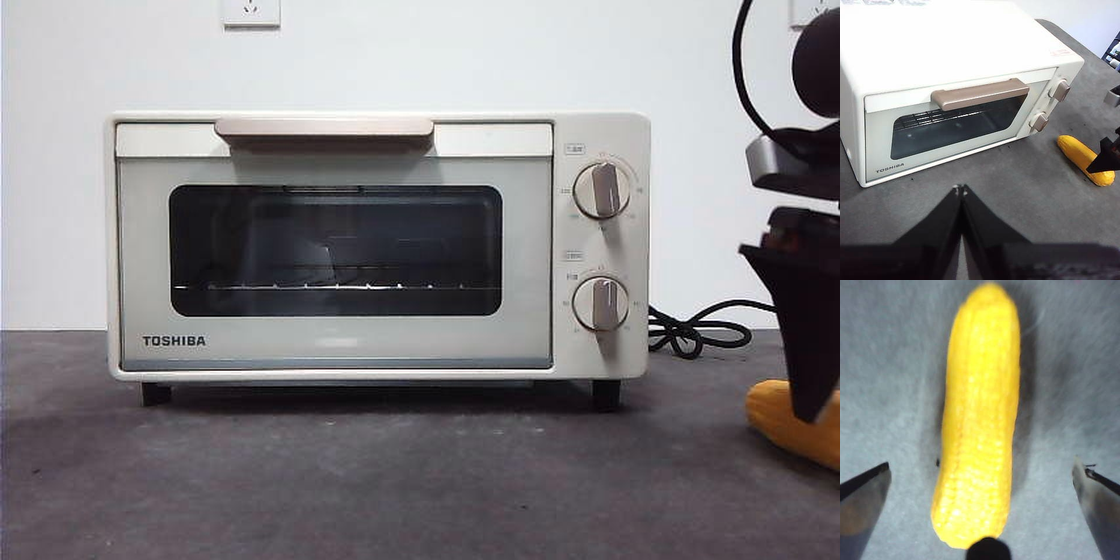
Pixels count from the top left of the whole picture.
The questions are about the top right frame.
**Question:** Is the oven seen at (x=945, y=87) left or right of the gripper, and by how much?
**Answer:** 0.8in left.

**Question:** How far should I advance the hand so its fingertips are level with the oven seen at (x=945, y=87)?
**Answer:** 7.9in.

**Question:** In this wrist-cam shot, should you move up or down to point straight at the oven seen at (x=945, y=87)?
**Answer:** Up.

